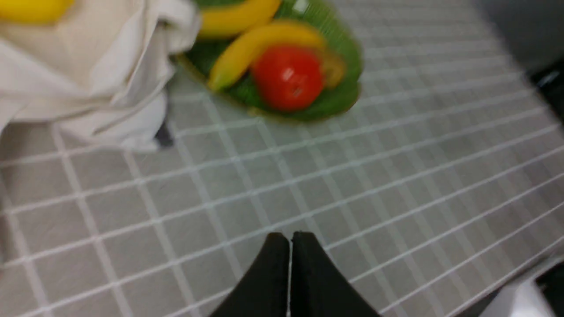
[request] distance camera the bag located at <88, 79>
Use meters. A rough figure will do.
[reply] It's roughly 0.28 meters from the lens.
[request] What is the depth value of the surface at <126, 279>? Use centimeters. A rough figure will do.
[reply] I'd say 29 centimeters.
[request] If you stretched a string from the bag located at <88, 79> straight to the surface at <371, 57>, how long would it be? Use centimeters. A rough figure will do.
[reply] ~29 centimeters
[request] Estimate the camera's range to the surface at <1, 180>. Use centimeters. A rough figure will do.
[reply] Depth: 27 centimeters.
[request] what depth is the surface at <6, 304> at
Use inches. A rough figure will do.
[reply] The depth is 10 inches.
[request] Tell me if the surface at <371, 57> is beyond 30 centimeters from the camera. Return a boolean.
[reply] true
